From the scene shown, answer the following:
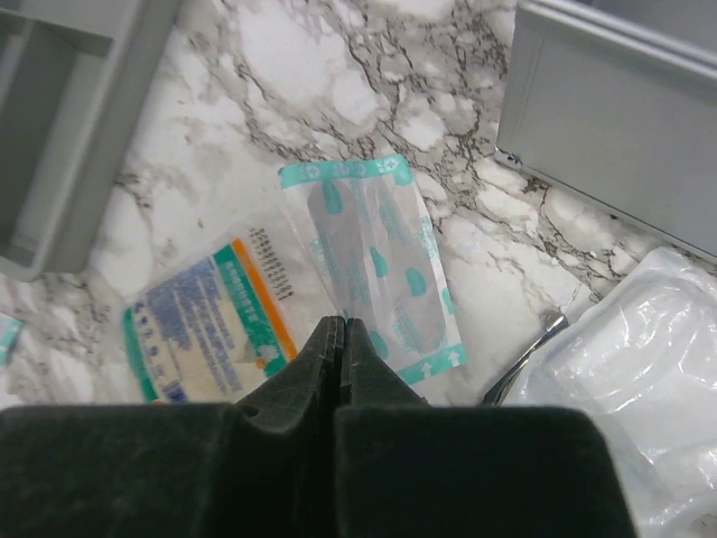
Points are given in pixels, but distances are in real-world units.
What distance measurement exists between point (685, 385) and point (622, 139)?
0.404 ft

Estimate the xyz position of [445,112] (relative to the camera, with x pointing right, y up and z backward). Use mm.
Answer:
(44, 85, -233)

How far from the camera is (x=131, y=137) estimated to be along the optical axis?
0.280 m

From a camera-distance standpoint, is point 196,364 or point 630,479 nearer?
point 630,479

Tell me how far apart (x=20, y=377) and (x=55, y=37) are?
22.0 centimetres

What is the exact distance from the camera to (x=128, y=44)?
9.81 inches

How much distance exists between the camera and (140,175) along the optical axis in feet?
0.904

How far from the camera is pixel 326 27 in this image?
0.255m

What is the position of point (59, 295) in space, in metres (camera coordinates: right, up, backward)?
(-0.196, -0.015, -0.282)

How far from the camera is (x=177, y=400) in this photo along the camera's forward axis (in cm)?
23.7

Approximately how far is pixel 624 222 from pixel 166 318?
246 mm

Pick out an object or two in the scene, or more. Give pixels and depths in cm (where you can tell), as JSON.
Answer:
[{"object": "orange-and-green packet", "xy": [207, 325], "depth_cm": 24.4}, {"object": "clear plastic bag", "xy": [661, 371]}]

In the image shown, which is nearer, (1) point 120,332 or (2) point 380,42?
(2) point 380,42

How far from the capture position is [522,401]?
0.688 ft

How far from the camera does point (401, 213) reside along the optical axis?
21.5 cm

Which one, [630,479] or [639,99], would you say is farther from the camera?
[630,479]

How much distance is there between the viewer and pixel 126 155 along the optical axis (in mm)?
280

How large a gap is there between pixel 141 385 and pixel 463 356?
17.7 cm
